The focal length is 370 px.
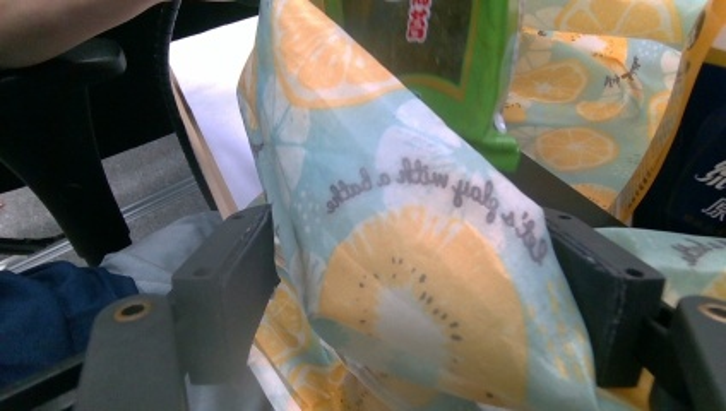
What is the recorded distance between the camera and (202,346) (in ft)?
0.217

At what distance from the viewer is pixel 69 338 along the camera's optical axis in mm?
247

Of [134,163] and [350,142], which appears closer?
[350,142]

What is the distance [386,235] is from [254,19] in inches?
21.94

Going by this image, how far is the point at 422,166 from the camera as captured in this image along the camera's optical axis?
0.074m

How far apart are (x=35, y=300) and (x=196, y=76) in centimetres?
27.6

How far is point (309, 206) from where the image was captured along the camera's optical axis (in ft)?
0.270

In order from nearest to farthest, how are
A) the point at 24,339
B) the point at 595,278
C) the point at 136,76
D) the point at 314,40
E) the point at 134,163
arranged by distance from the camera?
the point at 595,278
the point at 314,40
the point at 24,339
the point at 136,76
the point at 134,163

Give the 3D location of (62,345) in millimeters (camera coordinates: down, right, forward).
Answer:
(90, -193, 238)

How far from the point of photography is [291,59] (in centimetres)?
9.0

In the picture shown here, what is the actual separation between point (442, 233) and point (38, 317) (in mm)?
292

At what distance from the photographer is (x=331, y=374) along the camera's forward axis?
0.174 metres

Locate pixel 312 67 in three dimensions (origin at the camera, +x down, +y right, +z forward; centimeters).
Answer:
(-3.3, -1.2, 8.8)

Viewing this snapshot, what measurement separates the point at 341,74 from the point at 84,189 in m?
0.463

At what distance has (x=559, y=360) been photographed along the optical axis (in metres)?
0.068

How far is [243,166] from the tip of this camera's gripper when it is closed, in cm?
21.1

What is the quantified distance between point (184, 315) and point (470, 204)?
0.185 ft

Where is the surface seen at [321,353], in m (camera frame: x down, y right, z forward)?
(0.070, -0.019, 0.177)

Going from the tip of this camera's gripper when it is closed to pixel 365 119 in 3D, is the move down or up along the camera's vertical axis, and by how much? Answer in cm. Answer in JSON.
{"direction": "up", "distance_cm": 2.7}

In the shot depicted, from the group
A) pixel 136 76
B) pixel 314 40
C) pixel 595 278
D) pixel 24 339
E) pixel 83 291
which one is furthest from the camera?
pixel 136 76

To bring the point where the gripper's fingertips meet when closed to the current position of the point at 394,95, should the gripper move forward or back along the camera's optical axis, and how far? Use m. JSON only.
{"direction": "back", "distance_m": 0.030}

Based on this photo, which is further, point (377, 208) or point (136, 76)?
point (136, 76)

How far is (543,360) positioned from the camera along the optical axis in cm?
6.8

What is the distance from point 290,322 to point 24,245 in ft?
4.720

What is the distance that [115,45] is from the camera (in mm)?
388

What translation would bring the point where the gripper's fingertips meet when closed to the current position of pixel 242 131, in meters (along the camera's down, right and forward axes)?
(-0.075, -0.115, 0.217)

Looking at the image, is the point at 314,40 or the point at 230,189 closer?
the point at 314,40
